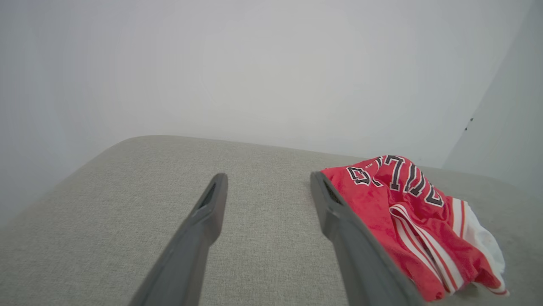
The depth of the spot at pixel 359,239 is 0.06 meters.
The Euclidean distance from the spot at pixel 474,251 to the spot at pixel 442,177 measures 0.31 meters.
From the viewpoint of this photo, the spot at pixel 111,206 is 0.27 meters away.
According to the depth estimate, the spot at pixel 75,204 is 0.27 meters from the camera.
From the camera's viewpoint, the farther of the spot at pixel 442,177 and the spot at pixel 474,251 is the spot at pixel 442,177.
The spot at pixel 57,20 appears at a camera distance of 0.49 meters.
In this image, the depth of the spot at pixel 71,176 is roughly 0.33 meters.
